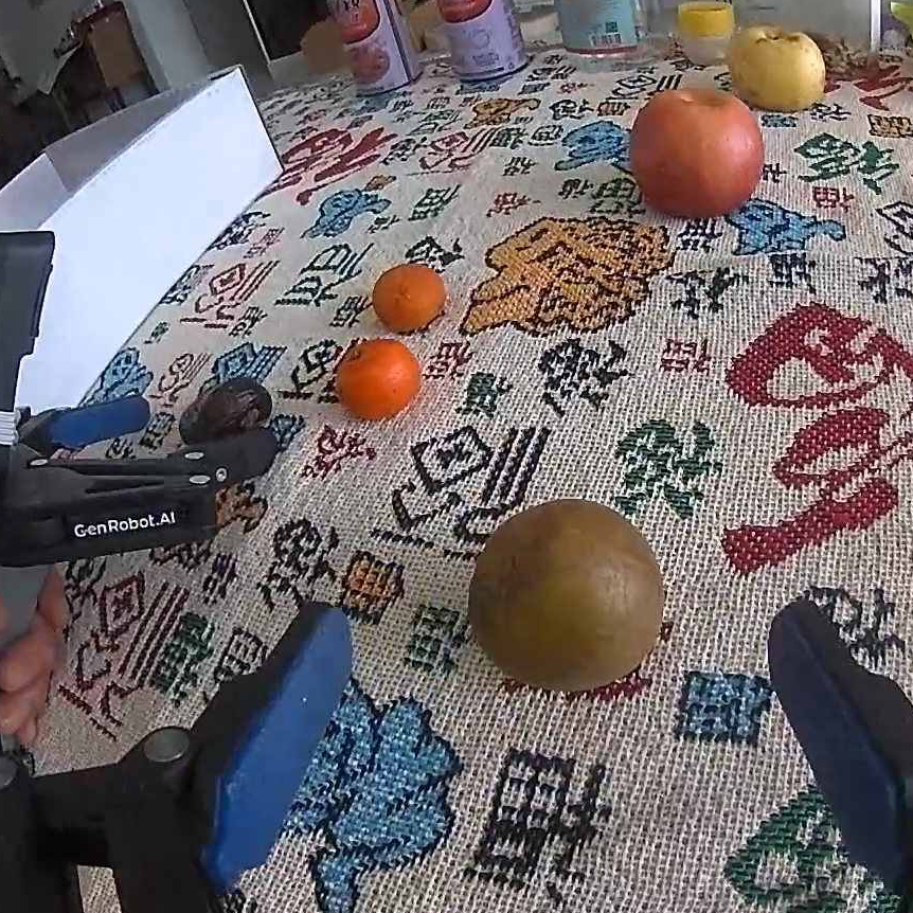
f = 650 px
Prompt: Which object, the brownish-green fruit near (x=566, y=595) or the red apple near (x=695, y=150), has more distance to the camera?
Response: red apple

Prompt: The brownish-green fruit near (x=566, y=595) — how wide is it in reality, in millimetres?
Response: 50

